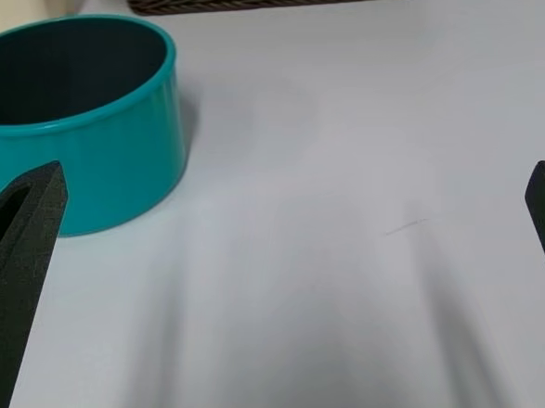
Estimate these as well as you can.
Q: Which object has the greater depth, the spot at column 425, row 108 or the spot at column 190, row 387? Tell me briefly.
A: The spot at column 425, row 108 sits farther back.
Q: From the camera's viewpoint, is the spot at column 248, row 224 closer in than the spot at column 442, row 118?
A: yes
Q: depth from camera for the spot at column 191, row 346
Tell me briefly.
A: 20.6 cm or so.
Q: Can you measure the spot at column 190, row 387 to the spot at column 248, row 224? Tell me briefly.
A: About 8.2 cm, straight-line.
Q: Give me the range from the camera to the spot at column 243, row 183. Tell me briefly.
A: I'd say 27.9 cm.
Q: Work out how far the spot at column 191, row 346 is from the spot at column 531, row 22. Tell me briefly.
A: My estimate is 31.8 cm.
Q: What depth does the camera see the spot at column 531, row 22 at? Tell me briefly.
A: Approximately 39.5 cm.
